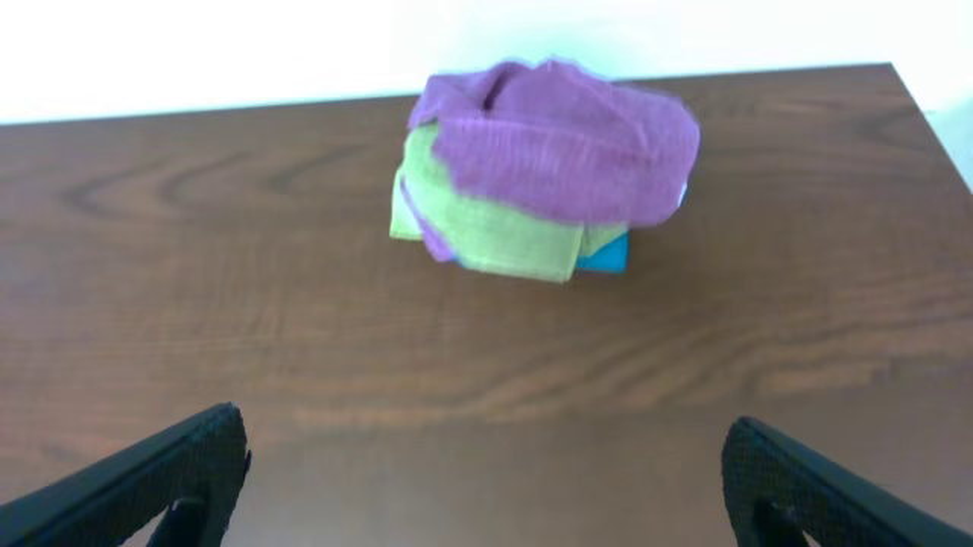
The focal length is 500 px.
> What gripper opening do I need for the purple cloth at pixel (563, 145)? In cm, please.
The purple cloth at pixel (563, 145): about 10.6 cm.
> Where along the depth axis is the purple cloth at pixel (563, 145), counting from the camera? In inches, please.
Somewhere near 12.8 in.
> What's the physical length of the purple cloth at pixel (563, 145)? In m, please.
Maybe 0.201 m.
